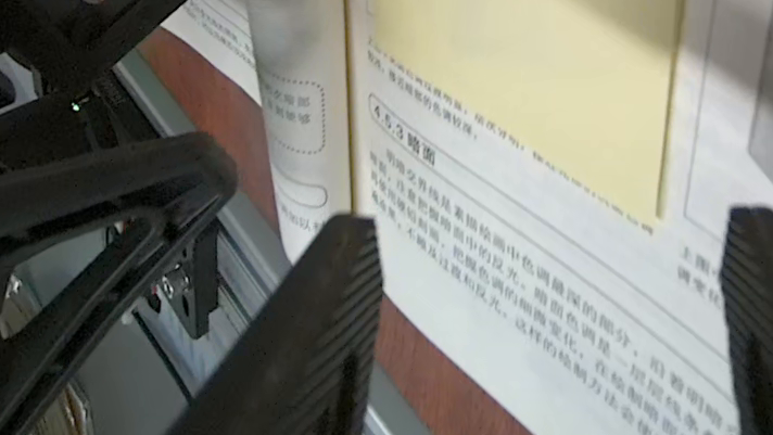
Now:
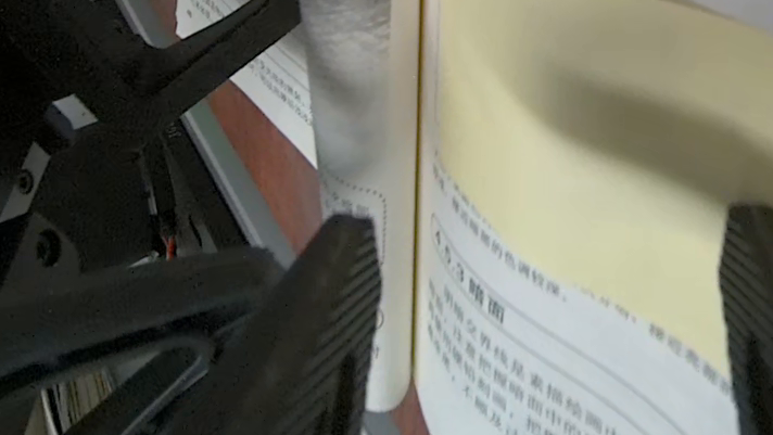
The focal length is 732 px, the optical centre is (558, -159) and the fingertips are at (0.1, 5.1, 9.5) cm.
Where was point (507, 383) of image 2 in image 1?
[439, 218]
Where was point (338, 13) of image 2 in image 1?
out of view
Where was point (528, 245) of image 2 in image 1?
[454, 91]
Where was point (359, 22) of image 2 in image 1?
out of view
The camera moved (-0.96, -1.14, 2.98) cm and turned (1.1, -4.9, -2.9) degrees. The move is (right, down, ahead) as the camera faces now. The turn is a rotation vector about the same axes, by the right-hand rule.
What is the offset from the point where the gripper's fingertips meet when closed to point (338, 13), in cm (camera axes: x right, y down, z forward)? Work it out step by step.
In image 1: out of view, so can't triangulate
Estimated depth ≈ 14.4 cm
Right of the camera ≈ -4.3 cm
Down from the camera ≈ 3.2 cm
From the fingertips = (right, down, depth) − fingertips = (-4.3, 3.2, 14.4) − (0.1, 5.1, 9.5) = (-4.4, -1.9, 4.9) cm
Between the fingers? no
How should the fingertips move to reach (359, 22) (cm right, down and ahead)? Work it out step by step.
In image 1: out of view, so can't triangulate
Estimated depth ≈ 14.4 cm
Right of the camera ≈ -3.9 cm
Down from the camera ≈ 3.3 cm
From the fingertips = (right, down, depth) − fingertips = (-3.9, 3.3, 14.4) − (0.1, 5.1, 9.5) = (-4.0, -1.8, 4.9) cm
Between the fingers? no
